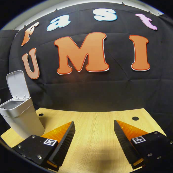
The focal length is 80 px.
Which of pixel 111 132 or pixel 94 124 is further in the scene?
pixel 94 124

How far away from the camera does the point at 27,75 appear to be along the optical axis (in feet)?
2.03

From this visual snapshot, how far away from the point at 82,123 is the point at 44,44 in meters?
0.76

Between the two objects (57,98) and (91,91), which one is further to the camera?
(57,98)

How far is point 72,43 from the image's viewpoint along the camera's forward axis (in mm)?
466

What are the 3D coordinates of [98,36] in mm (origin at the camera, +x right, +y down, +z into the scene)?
(70, -375, 422)

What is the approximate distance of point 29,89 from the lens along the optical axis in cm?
67.8

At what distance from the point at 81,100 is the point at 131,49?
56.9 cm

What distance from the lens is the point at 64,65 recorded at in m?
0.53

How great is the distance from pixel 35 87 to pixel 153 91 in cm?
105.6

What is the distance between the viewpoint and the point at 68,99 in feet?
2.07

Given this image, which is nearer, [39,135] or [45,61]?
[39,135]

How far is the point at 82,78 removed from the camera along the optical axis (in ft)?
1.79

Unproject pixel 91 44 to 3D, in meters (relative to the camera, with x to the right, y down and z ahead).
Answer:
(0.026, -0.310, 0.449)

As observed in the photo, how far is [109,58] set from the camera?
46.5cm

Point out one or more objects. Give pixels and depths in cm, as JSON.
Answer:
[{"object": "wooden desk", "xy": [93, 125], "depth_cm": 47.2}]

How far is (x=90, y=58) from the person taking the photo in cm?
48.3

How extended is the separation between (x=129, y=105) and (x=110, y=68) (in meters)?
0.38
